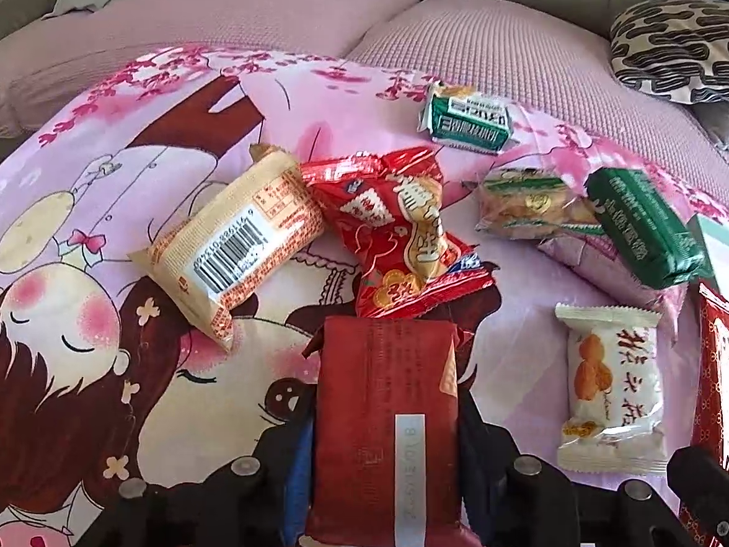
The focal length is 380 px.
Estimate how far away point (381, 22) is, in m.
0.487
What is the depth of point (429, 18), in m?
0.444
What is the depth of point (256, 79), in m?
0.267
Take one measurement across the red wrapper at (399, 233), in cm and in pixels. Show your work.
Real size ≈ 7.6 cm
Opposite edges: (368, 154), (430, 309)
Apparent size = sqrt((430 - 368)^2 + (309 - 154)^2) = 167 px
